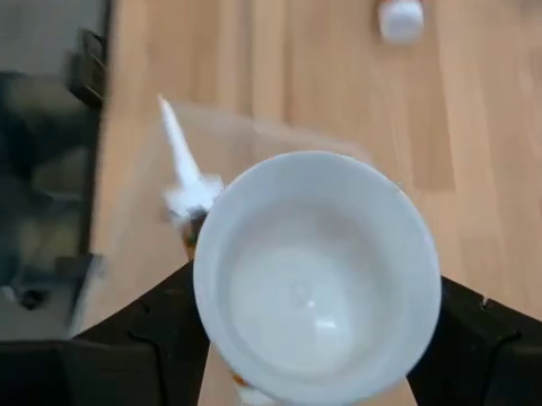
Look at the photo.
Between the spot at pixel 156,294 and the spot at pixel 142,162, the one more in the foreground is the spot at pixel 156,294.
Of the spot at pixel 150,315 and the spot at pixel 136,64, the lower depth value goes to the spot at pixel 150,315.
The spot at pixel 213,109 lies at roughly 14.9 inches from the camera.
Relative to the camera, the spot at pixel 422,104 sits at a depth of 14.7 inches.
